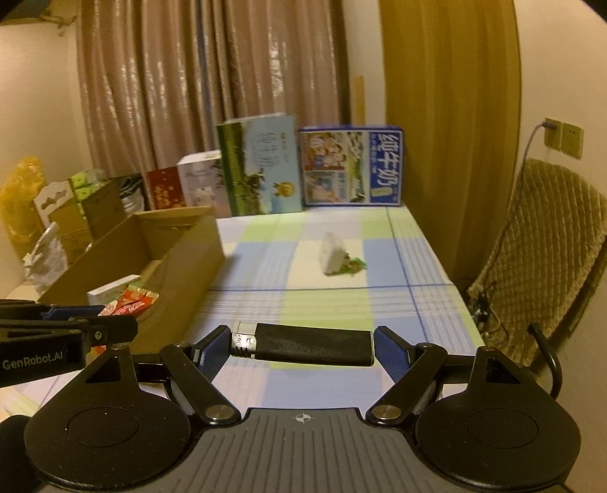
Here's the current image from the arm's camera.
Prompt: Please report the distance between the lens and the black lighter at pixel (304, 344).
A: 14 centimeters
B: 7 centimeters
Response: A

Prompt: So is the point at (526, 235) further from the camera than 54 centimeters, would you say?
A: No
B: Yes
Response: B

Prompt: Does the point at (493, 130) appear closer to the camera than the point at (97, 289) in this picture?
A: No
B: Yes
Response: A

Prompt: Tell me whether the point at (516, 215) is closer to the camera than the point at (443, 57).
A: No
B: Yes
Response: A

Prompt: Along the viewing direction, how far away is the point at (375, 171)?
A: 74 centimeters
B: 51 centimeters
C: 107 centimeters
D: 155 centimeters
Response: A

